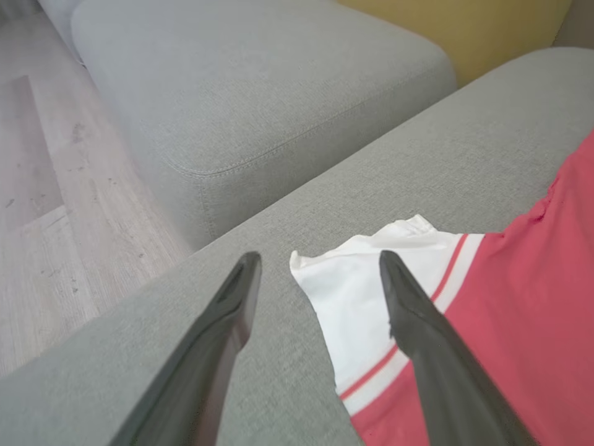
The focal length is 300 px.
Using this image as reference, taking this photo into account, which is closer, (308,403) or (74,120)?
(308,403)

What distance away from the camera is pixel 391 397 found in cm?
16.2

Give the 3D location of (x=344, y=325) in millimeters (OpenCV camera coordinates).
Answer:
(32, 69, 198)

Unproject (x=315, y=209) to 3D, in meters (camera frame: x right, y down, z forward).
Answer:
(0.018, -0.013, 0.290)

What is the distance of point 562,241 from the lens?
0.671 ft

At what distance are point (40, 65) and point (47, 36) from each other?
0.465 m

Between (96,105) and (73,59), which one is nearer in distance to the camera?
(96,105)

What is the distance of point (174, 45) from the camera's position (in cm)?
58.6

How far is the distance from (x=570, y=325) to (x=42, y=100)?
1803mm

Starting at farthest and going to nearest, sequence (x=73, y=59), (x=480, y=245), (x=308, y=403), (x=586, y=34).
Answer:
(x=73, y=59)
(x=586, y=34)
(x=480, y=245)
(x=308, y=403)

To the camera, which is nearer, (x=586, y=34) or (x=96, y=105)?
(x=586, y=34)

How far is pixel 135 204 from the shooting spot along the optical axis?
0.857 m

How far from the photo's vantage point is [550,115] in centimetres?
32.4

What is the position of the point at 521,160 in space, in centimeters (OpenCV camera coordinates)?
(22.1, -6.2, 28.1)

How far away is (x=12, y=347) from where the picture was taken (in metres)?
0.639

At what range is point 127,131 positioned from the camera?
550mm

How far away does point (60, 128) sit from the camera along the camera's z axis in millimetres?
1162

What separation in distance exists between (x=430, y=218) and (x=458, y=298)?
3.36 inches

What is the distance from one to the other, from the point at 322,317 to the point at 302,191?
0.478ft

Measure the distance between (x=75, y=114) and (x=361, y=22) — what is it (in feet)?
3.802

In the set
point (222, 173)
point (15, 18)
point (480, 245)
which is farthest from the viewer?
point (15, 18)

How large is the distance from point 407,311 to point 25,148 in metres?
1.464

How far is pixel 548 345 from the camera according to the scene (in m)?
0.169
